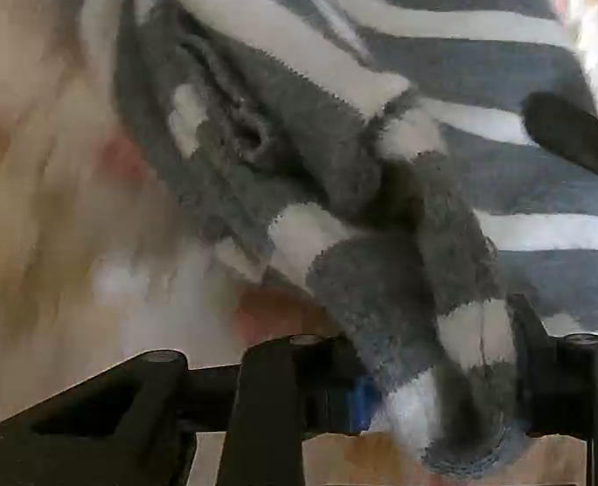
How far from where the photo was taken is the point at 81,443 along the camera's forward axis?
3.00 inches

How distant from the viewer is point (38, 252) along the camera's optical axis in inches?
6.25

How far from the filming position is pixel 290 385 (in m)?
0.09

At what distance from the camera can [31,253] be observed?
158 millimetres

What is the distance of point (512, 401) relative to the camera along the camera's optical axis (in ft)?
0.36

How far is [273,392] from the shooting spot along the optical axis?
90 millimetres

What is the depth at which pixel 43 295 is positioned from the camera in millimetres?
156

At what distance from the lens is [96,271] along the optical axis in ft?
0.55

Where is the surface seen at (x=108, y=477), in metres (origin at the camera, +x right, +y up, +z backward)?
(-0.023, -0.027, -0.070)

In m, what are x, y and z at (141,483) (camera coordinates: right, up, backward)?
(-0.019, -0.027, -0.069)

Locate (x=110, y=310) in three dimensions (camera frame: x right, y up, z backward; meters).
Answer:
(-0.050, -0.018, -0.167)

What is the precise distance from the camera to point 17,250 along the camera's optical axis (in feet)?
0.51
